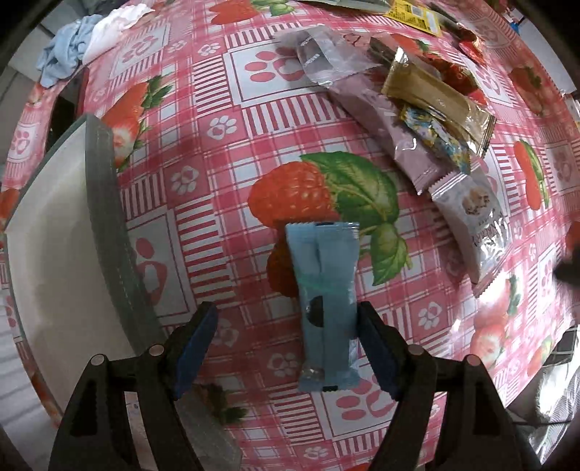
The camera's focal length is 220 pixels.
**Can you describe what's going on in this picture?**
A dark two-fingered gripper is positioned around a slim blue wrapped bar on a strawberry-patterned tablecloth. More shiny wrapped snacks in gold, silver, mauve and other colours are scattered toward the upper right. A pale container with a grey rim sits along the left side.

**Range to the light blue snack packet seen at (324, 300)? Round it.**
The range from the camera to the light blue snack packet seen at (324, 300) is 10 centimetres.

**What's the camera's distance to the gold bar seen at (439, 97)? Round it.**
The z-distance from the camera to the gold bar seen at (439, 97) is 9 centimetres.

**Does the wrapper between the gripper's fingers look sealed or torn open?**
It looks sealed, with both crimped ends intact.

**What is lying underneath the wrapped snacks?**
They are lying on a pink and white checked cloth printed with strawberries and flowers.

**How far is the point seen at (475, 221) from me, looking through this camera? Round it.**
From where the picture was taken, the point seen at (475, 221) is about 10 centimetres away.

